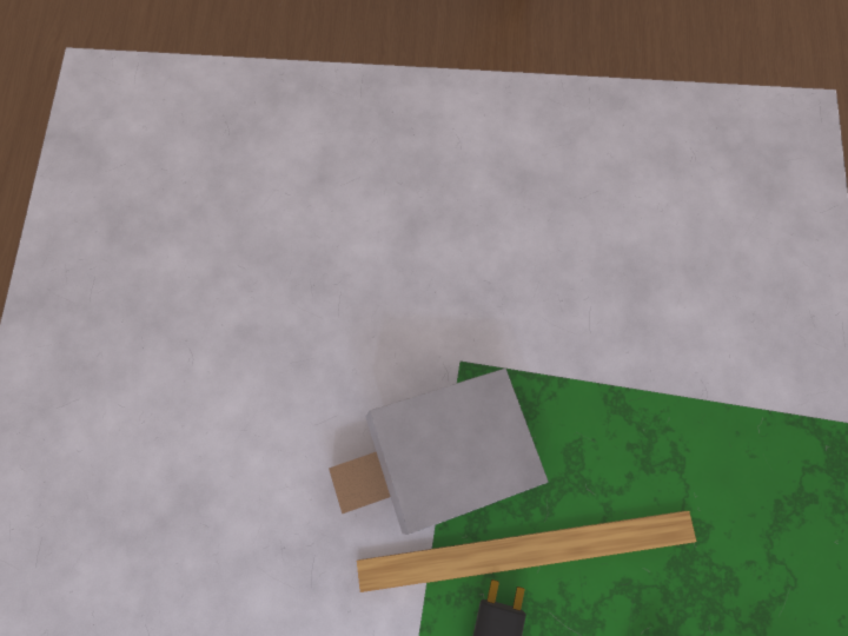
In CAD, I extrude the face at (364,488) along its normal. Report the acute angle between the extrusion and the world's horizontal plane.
90 deg
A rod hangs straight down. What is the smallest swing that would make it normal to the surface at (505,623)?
0 deg
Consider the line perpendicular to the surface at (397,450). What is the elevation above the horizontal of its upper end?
78 deg
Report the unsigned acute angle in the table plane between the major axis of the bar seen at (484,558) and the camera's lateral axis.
8 deg
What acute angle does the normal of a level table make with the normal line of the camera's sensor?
14 deg
